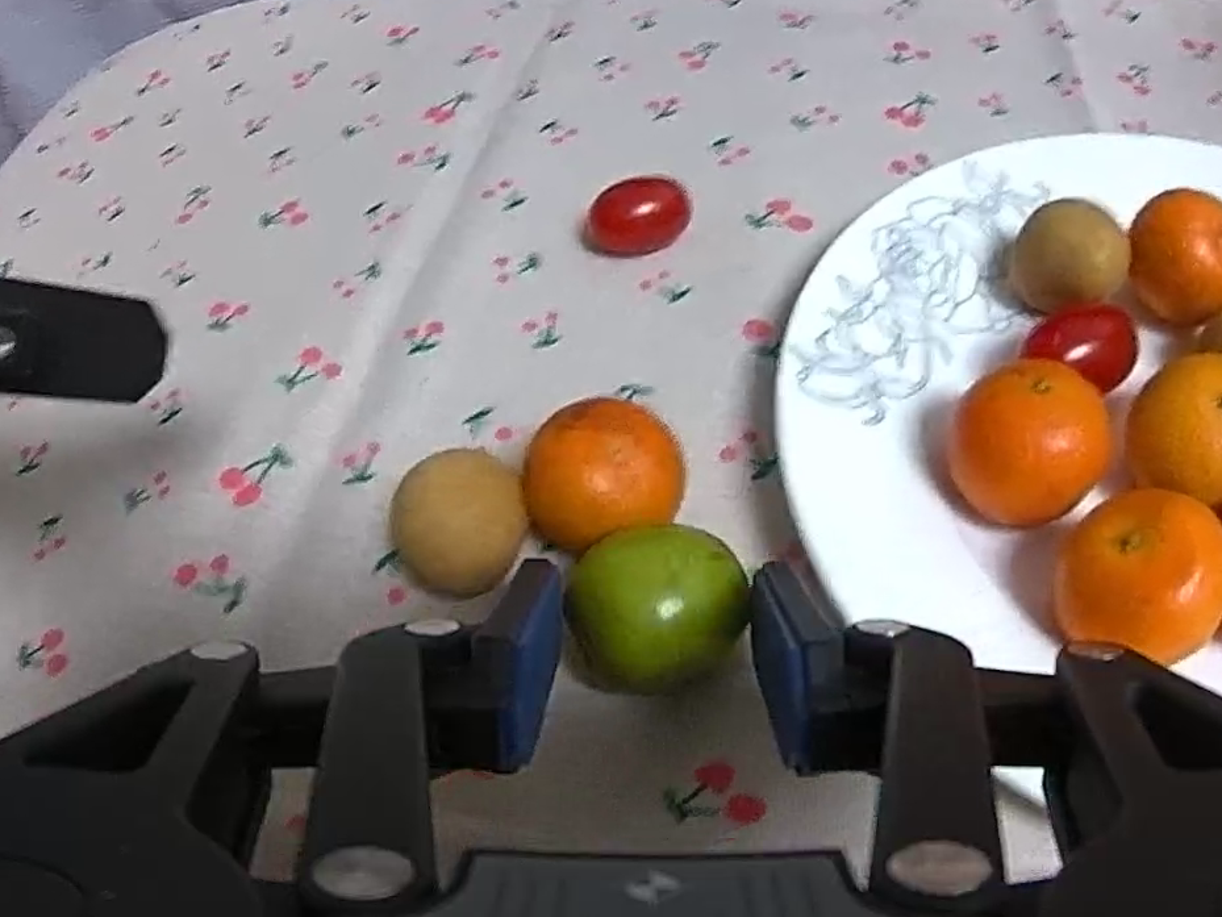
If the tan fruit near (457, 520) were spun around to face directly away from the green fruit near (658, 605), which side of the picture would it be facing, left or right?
left

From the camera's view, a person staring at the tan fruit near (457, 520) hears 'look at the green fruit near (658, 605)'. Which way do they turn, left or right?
right

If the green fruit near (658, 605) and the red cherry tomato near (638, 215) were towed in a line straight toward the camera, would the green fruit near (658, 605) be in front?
yes

